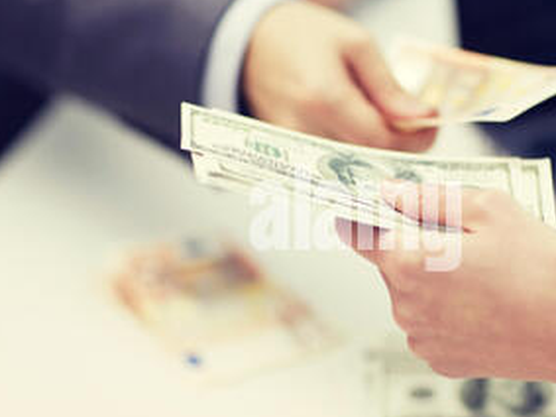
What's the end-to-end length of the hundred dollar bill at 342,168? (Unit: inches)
About 5.9 inches, I think.
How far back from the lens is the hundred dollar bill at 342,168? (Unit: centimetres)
Roughly 57.1 centimetres from the viewpoint.
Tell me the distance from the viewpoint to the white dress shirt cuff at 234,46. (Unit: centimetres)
About 69.4 centimetres.
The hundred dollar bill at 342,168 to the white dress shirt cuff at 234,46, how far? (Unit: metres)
Just about 0.149 metres.
